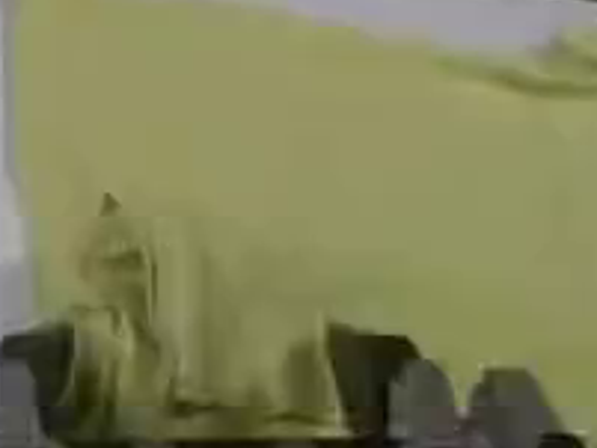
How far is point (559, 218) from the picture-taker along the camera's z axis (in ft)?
1.25

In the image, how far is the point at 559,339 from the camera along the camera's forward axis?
1.023 ft

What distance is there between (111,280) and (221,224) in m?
0.05

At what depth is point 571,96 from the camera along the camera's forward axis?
18.94 inches

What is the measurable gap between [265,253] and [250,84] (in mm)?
109

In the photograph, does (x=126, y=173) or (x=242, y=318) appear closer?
(x=242, y=318)

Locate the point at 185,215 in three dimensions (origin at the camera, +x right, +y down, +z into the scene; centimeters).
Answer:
(-3.5, -0.3, 30.2)

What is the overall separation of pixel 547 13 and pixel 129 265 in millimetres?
392

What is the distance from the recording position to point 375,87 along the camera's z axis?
1.388 ft

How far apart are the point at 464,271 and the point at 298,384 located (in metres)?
0.09

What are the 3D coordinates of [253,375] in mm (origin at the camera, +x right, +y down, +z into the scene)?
(-12, 38, 261)

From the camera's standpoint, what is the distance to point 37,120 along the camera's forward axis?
32.2 cm

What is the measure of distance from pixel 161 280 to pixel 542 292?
0.13m

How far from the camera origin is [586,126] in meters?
0.46

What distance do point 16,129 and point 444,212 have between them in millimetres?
152

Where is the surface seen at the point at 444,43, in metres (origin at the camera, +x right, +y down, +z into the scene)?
(0.070, -0.090, 0.491)

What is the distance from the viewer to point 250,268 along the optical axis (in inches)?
11.62

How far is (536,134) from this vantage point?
432 mm

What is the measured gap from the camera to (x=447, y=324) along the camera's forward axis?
0.30 metres
